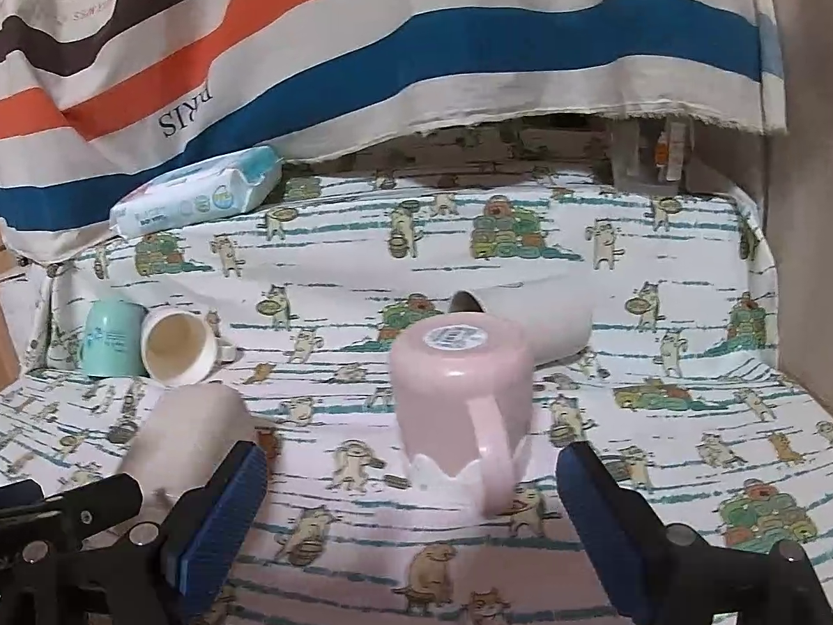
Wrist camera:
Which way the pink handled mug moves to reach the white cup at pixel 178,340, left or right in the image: left.
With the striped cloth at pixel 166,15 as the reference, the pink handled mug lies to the right in the picture.
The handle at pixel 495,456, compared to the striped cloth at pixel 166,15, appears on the right side in the image.
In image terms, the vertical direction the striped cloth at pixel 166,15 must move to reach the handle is down.
